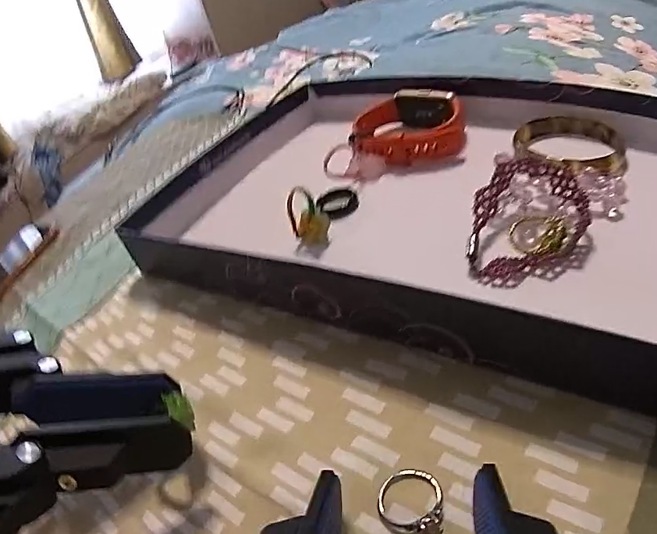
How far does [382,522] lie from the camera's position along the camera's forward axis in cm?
11.7

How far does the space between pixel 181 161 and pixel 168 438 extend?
31.0 centimetres

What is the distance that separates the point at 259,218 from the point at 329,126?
0.373 ft

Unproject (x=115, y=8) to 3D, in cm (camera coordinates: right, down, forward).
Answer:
(-117.1, -142.8, 213.3)

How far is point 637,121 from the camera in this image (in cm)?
21.9

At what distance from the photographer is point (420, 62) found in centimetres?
56.3

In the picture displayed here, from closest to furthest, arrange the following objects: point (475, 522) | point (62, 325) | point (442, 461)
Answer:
point (475, 522), point (442, 461), point (62, 325)

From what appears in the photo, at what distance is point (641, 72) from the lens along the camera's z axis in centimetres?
46.5

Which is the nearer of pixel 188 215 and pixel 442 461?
pixel 442 461

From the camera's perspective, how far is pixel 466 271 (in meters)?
0.183

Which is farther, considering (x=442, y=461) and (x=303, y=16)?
(x=303, y=16)

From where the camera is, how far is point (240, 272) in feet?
0.635

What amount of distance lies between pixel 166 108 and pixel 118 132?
127.9 centimetres

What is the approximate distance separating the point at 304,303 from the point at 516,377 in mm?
82

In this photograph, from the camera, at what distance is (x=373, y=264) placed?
20.3 cm

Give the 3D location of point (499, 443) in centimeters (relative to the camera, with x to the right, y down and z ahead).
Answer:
(4.9, 5.0, 12.5)

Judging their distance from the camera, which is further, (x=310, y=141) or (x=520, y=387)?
(x=310, y=141)

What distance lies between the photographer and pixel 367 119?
0.964 ft

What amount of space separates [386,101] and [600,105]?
0.427 ft

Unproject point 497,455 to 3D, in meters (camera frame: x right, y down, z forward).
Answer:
(0.047, 0.053, 0.122)

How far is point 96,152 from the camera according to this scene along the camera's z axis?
1989 millimetres

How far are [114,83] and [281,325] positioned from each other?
2.506 m

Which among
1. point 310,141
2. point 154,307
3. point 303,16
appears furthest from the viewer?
point 303,16
